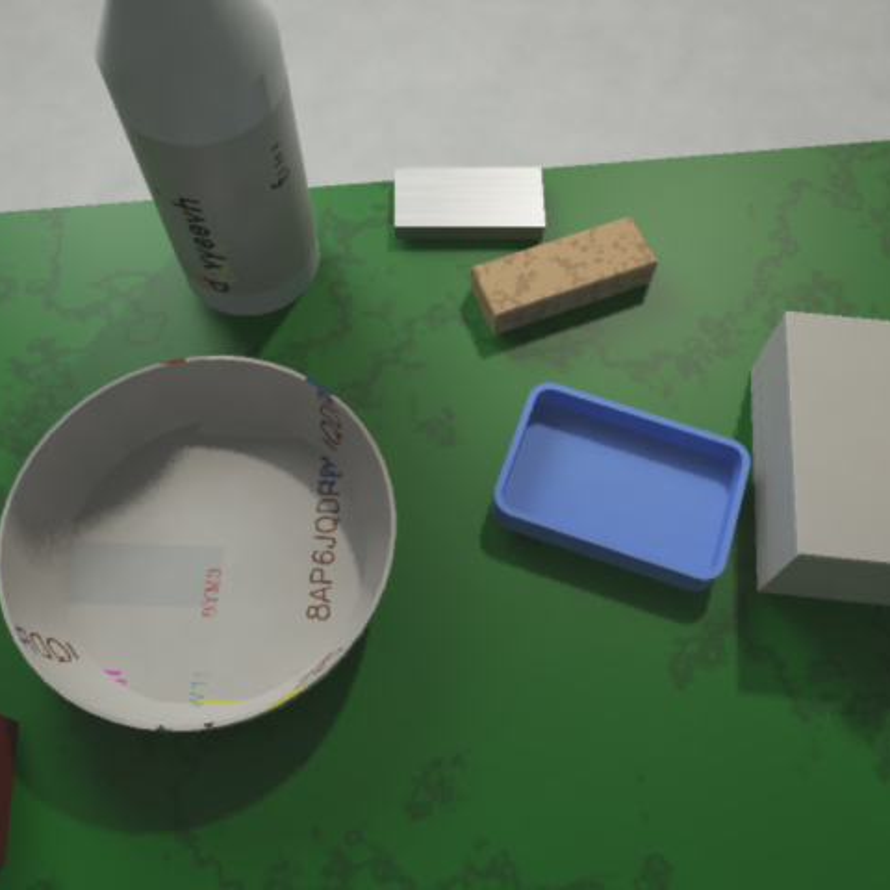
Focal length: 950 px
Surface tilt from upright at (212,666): 90 degrees
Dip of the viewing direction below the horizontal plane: 65 degrees
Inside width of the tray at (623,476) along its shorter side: 2.1 in
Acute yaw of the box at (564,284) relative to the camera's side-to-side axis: 22 degrees
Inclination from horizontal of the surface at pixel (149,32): 64 degrees
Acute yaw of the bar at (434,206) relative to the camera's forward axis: 88 degrees
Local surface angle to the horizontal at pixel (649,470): 0 degrees
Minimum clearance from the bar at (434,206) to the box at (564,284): 0.5 in
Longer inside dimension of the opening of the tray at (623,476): 3.2 in
